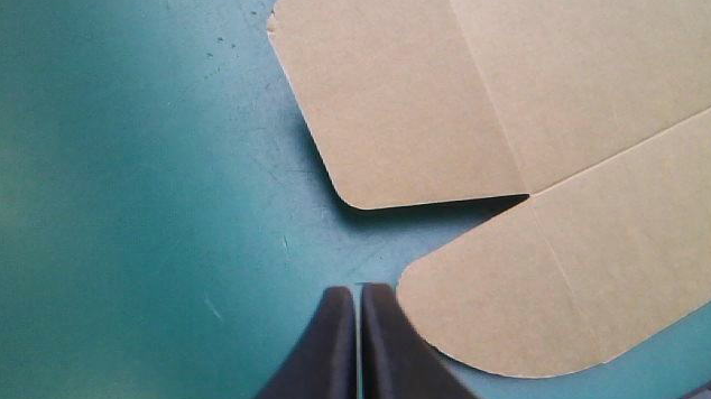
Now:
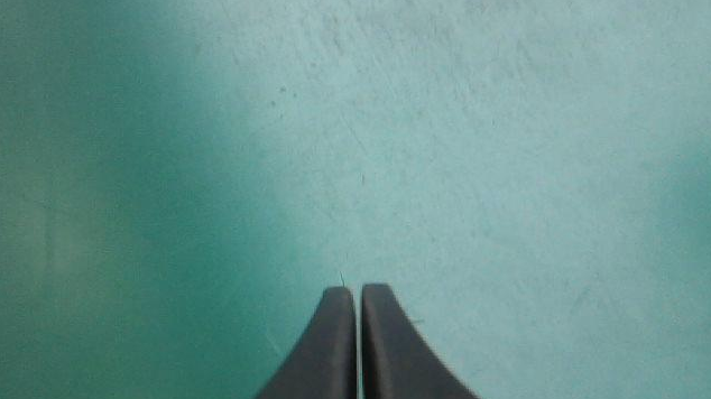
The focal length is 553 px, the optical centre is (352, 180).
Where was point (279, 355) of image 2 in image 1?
[222, 321]
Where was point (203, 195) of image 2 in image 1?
[135, 155]
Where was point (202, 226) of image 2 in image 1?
[135, 189]
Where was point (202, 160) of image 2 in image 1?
[133, 117]
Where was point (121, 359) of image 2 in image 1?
[53, 329]
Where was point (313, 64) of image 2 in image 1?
[252, 11]
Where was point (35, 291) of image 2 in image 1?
out of view
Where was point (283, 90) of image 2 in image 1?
[219, 39]
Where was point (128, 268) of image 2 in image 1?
[56, 234]
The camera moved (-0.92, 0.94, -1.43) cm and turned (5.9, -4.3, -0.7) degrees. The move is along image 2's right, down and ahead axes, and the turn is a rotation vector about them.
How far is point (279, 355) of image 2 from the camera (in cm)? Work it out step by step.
In image 1: (222, 321)
Lens distortion: small
With the camera's turn undone = (222, 321) rotated by (-5.9, 4.3, 0.7) degrees = (260, 379)
Disparity in y = 379 - 355 = 24 px
Pixels from centre = 379 - 180 = 199 px
Depth = (focal length · move down - pixels from centre · move ahead) / disparity = (553 · 0.94 - 199 · (-1.43)) / 24 = (519.82 - (-284.57)) / 24 = 804.39 / 24 = 33.5 cm
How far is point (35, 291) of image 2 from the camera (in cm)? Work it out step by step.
In image 1: out of view, so can't triangulate
Estimated depth ≈ 35.8 cm
